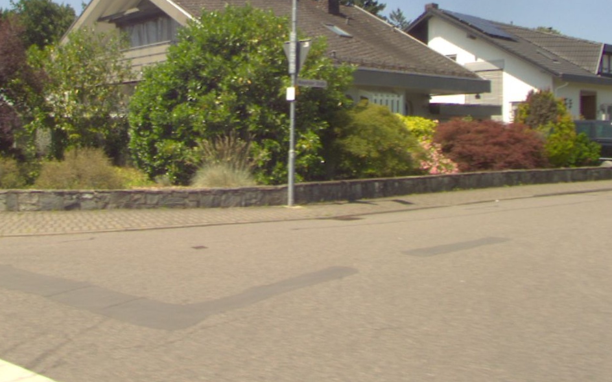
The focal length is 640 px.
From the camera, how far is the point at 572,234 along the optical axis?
10514 millimetres

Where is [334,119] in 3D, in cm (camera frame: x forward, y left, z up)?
(1607, -66, 172)

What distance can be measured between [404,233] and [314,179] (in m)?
6.01

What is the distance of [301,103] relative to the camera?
16.2 metres

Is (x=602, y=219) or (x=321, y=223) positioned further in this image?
(x=602, y=219)

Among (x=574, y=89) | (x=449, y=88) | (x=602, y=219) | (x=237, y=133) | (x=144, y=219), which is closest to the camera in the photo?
(x=144, y=219)

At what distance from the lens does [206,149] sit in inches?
600

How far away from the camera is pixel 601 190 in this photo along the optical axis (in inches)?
749

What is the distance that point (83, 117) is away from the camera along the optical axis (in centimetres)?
1906

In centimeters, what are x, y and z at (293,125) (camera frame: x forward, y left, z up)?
(1548, 33, 153)

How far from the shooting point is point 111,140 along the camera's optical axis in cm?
2103

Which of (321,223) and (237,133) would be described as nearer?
(321,223)

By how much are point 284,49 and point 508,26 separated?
98.1ft

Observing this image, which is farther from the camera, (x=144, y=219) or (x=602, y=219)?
(x=602, y=219)

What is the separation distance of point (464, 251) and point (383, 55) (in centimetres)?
1764

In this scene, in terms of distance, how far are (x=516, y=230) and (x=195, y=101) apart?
8809 millimetres

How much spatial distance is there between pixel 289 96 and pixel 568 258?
26.6 ft

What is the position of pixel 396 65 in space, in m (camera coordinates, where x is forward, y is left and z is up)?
(24.32, -3.29, 4.51)

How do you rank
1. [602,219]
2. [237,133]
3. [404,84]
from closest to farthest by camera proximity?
[602,219], [237,133], [404,84]

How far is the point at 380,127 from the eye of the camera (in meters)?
16.4

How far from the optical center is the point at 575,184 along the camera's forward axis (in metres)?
20.0

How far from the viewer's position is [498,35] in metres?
37.0

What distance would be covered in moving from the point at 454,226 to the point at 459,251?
2664 millimetres
